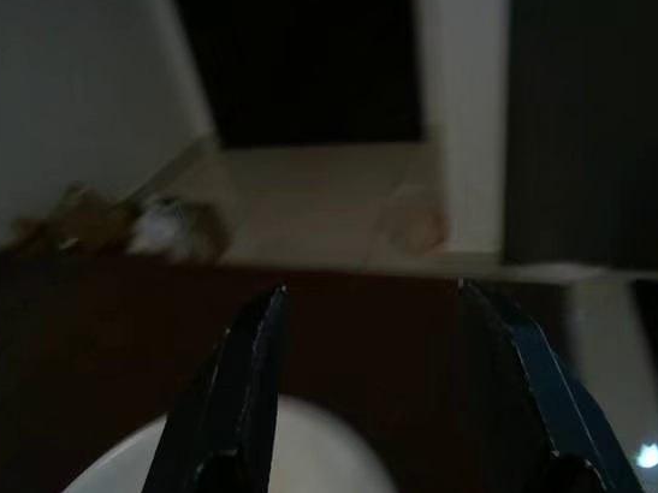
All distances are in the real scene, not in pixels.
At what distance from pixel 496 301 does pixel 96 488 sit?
245 millimetres

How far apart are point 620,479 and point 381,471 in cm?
19.0

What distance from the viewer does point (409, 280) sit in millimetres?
349

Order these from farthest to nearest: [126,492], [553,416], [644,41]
[644,41] → [126,492] → [553,416]

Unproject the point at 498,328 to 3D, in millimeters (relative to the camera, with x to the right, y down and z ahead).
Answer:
(29, 14, 84)

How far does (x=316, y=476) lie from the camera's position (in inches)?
8.86

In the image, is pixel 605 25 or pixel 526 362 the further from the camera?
pixel 605 25

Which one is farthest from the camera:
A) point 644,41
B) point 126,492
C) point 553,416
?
point 644,41

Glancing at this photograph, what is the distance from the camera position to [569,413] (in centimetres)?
6.9

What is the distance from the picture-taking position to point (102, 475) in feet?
0.829

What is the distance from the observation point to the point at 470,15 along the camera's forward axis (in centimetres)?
96.4

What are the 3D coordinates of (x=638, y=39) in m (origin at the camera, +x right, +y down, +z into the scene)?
(0.574, -0.385, 0.896)

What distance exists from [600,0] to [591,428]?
1.046 metres

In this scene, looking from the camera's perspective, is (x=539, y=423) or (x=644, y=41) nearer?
(x=539, y=423)

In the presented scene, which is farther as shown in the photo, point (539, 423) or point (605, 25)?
point (605, 25)

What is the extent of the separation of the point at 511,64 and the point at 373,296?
2.761 ft

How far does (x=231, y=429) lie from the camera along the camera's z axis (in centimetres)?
6.7

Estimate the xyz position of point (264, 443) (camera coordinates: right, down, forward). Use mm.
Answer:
(-10, 30, 75)

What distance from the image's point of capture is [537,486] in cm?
6.7

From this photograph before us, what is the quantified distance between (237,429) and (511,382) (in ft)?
0.139

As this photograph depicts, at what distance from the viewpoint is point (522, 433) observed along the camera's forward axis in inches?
2.84

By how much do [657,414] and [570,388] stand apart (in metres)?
1.094

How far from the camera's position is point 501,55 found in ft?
3.253
